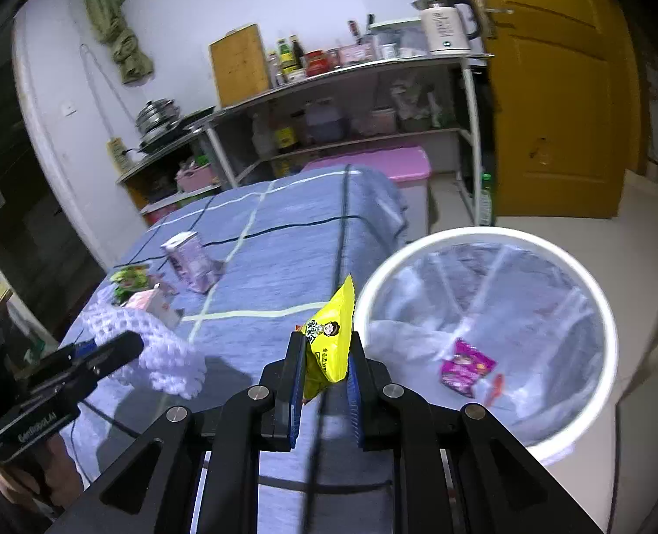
1. Are the camera and the spot at pixel (472, 111) less than 39 inches apart? Yes or no?
yes
2. What's the depth to the pink wrapper? If it isn't there, say n/a.
11.0 inches
3. Find the depth of the yellow snack packet. If it isn't there, say n/a.
4.3 inches
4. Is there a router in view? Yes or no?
no
